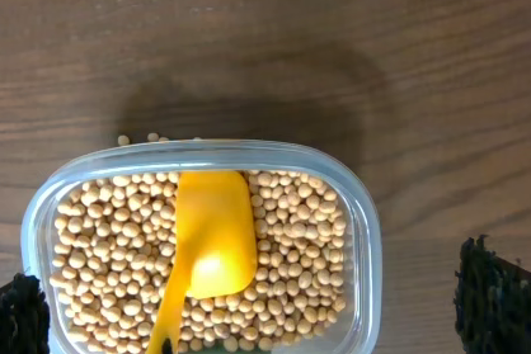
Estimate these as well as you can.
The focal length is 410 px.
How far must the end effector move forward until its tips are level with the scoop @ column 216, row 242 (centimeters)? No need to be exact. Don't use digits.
eight centimetres
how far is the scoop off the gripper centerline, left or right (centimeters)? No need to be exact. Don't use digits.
left: one centimetre
